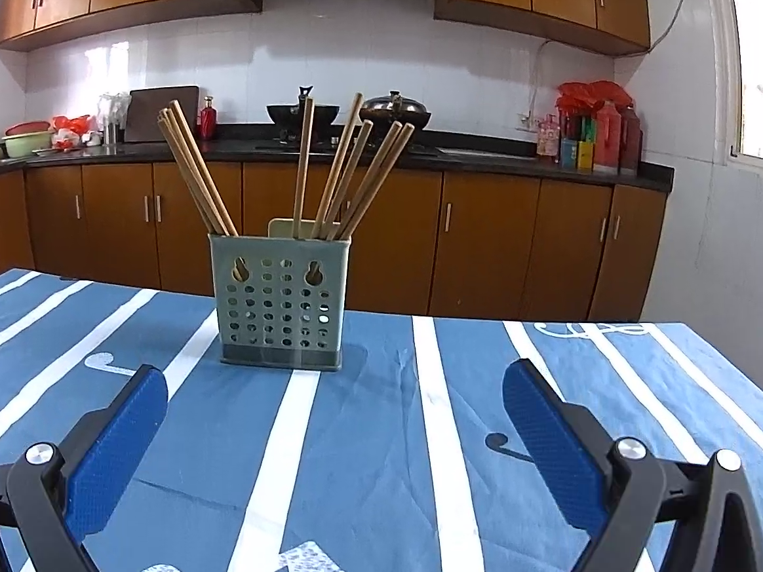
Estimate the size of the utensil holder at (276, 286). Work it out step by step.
Real size: about 15.8 cm
Opposite edges: (269, 366), (281, 219)
Size in the image = sqrt((281 - 269)^2 + (366 - 219)^2) = 147 px
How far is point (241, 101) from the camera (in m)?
1.968
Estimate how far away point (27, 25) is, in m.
1.480
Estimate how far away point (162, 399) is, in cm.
10.9
